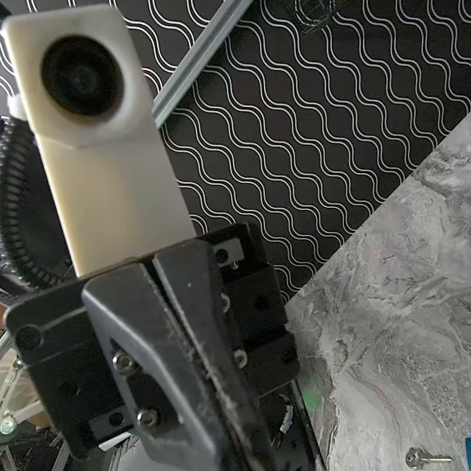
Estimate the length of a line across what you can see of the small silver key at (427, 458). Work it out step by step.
Real span ≈ 4.1 cm
Opposite edges: (405, 458), (451, 458)
Span in pixels = 451 - 405 = 46 px
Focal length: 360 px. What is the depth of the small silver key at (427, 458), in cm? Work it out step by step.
Distance from the camera = focal length × real span / span in pixels = 360 × 4.1 / 46 = 32.1 cm
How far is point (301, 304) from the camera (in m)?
0.674
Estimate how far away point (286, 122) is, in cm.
64.4
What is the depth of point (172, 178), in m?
0.138
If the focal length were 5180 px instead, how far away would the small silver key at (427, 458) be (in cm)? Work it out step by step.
Distance from the camera = focal length × real span / span in pixels = 5180 × 4.1 / 46 = 461.7 cm
